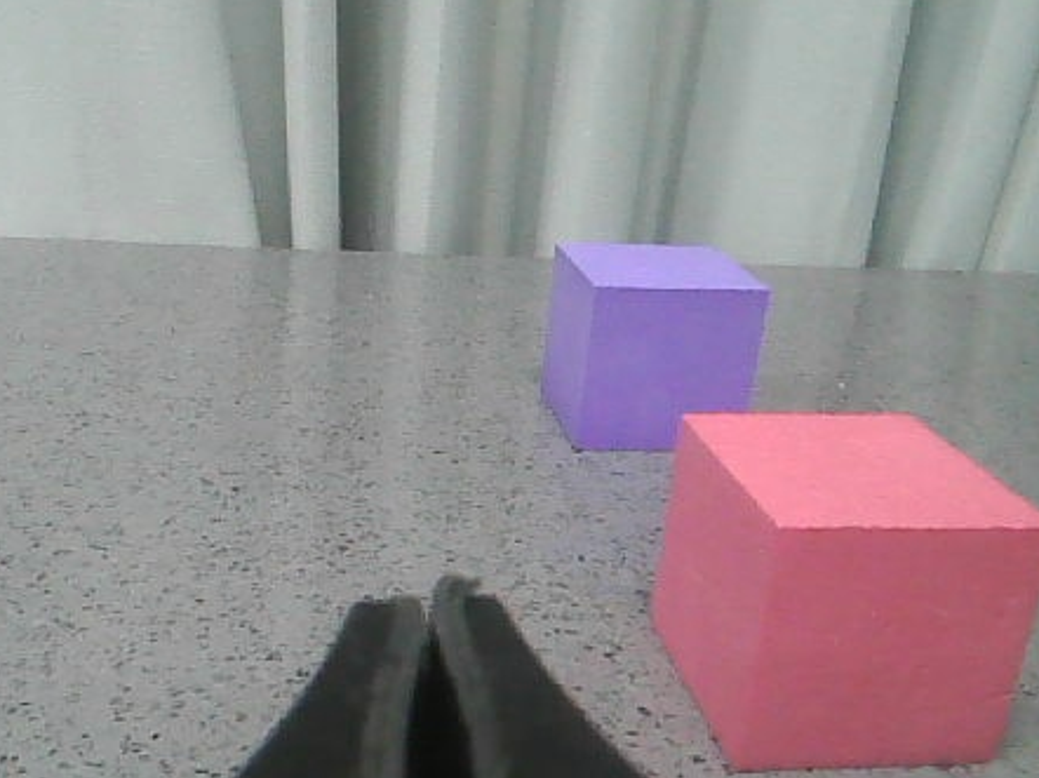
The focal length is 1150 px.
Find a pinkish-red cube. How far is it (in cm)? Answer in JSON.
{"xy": [852, 577], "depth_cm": 23.3}
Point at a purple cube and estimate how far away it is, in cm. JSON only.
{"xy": [652, 327], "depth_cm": 38.7}
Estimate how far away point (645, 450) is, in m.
0.405
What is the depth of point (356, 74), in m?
0.644
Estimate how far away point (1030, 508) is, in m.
0.239
